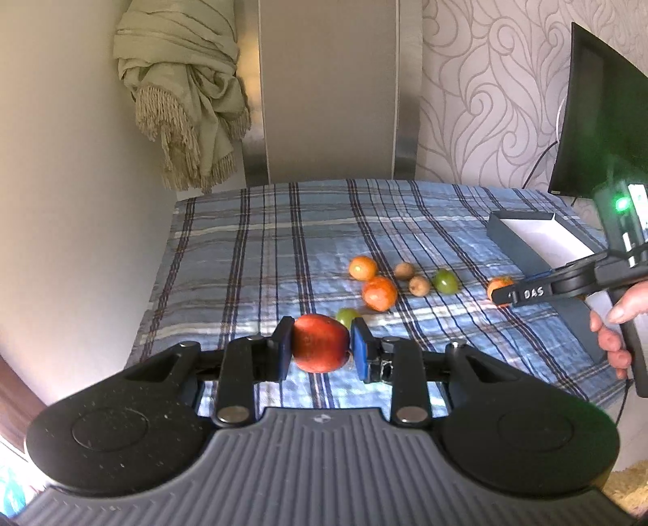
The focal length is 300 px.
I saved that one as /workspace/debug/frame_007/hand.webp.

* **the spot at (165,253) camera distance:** 17.5 inches
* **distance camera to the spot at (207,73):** 17.4 inches
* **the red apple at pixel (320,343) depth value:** 5.2 inches
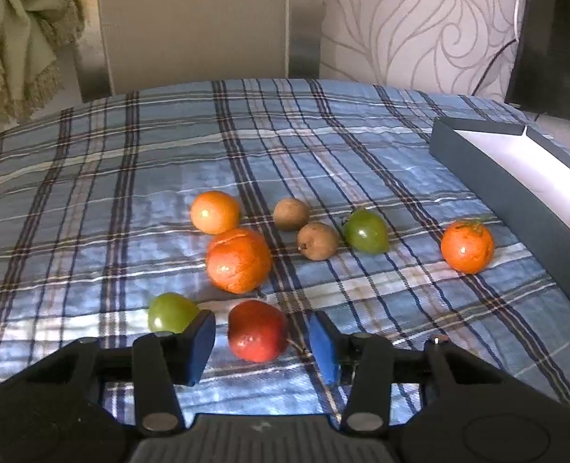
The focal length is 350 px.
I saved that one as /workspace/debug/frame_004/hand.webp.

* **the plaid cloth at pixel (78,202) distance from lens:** 10.4 inches
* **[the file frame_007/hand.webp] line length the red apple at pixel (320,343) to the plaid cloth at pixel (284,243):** 12.8 inches
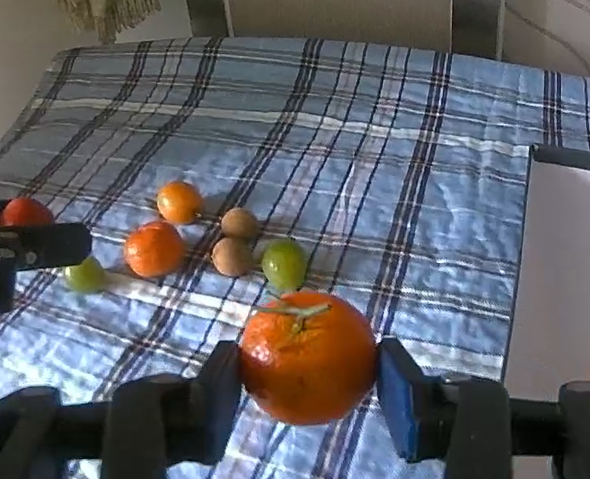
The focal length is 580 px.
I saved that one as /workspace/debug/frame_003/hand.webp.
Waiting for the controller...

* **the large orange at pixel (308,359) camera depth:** 5.2 inches
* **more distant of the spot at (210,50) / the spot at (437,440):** The spot at (210,50)
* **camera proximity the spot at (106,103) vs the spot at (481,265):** The spot at (481,265)
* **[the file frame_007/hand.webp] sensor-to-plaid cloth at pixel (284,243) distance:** 17.5 inches
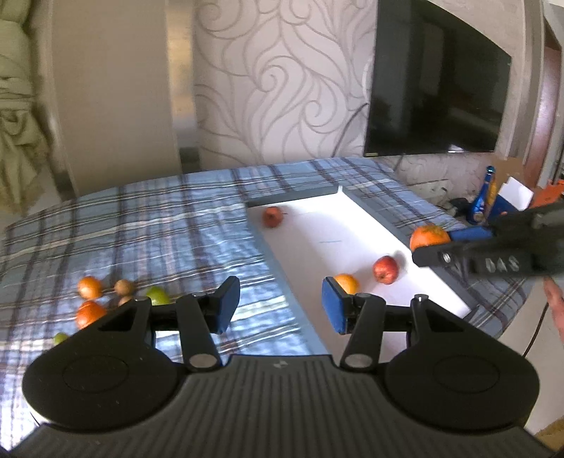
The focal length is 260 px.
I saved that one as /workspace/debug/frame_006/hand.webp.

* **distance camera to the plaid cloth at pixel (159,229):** 15.7 inches
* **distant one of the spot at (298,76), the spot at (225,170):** The spot at (298,76)
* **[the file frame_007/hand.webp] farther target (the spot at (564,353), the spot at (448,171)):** The spot at (448,171)
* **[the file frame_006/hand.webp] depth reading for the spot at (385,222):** 14.4 inches
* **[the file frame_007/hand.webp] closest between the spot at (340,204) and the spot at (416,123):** The spot at (340,204)
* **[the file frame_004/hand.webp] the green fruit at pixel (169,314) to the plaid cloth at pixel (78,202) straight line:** 6.8 inches
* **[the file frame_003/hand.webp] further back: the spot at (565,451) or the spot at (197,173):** The spot at (197,173)
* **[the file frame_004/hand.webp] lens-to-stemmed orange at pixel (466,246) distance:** 8.2 inches
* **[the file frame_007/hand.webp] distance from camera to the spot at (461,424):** 2.1 inches
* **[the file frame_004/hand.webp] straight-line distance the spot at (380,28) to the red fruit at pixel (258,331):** 24.9 inches
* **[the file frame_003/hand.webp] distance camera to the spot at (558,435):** 3.2 inches
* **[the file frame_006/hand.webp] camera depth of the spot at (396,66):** 23.5 inches
